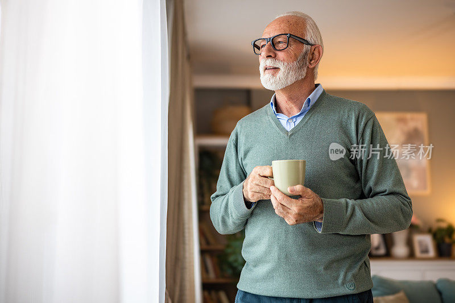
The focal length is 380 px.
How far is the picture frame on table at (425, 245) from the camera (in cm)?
440.6
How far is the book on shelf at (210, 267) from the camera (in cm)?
414.8
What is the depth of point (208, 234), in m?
4.246
